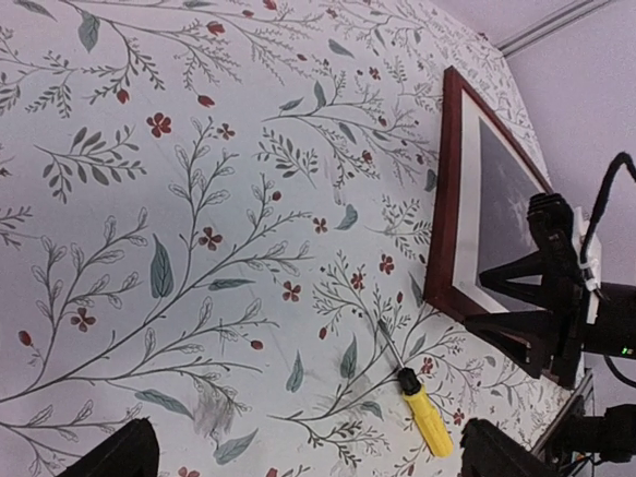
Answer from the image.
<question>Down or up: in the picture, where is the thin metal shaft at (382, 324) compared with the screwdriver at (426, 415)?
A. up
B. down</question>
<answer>A</answer>
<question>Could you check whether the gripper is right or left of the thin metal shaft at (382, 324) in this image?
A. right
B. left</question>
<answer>B</answer>
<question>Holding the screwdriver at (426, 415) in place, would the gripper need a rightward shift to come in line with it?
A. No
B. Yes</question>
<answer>B</answer>
